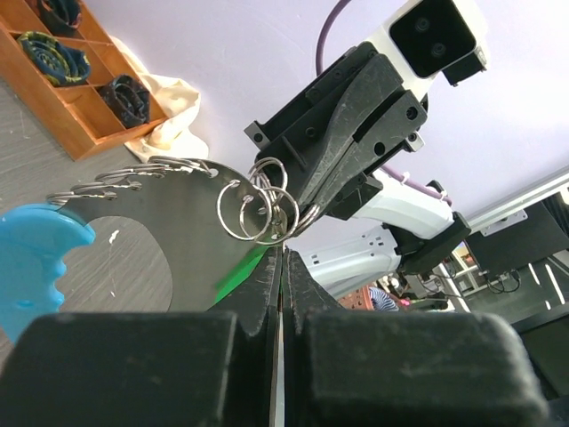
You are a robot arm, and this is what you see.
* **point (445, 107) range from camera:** 71.8 cm
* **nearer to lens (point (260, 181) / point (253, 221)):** point (253, 221)
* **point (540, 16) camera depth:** 64.1 cm
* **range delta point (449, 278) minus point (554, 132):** 27.5 cm
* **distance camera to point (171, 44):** 71.8 cm
